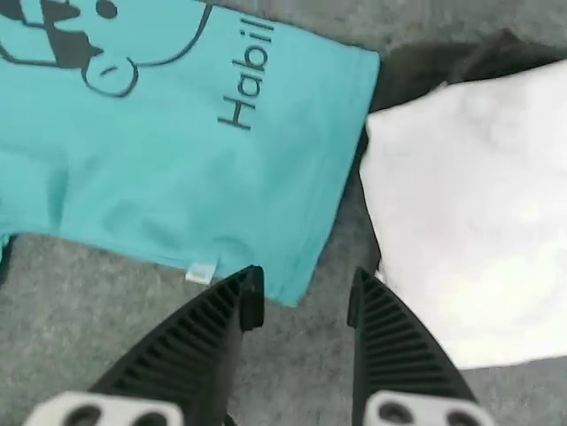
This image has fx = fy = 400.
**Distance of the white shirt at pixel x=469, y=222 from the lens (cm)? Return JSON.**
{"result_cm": 22.4}

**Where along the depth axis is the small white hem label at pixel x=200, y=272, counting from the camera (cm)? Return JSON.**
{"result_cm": 24.0}

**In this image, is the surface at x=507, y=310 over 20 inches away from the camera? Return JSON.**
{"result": false}

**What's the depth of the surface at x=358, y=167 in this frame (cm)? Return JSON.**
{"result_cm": 24.9}

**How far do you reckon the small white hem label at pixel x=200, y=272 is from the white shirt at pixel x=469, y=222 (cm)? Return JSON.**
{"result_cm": 15.6}

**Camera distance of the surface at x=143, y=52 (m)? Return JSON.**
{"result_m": 0.226}

